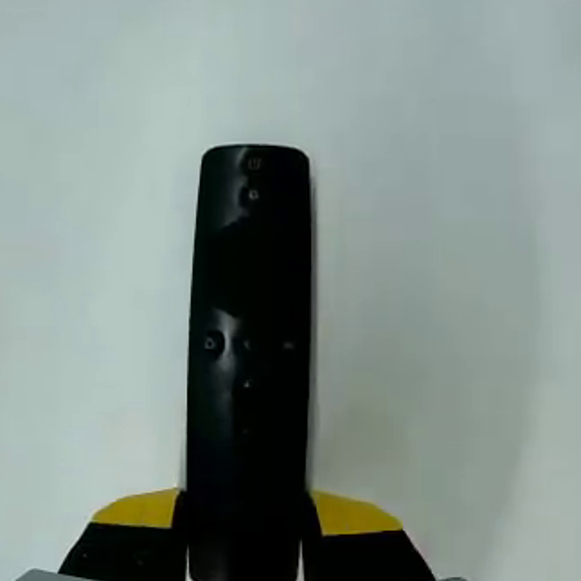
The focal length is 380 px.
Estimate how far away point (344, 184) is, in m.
0.134
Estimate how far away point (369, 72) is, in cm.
14.0
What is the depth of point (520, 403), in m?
0.124
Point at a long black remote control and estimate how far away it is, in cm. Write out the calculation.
Location: (249, 380)
Edge pixels: (189, 367), (308, 370)
Apparent span = √((308 − 189)² + (370 − 367)²) = 119 px
Actual span ≈ 3.5 cm
Distance from the camera = focal length × actual span ÷ apparent span = 380 × 3.5 ÷ 119 = 11.2 cm
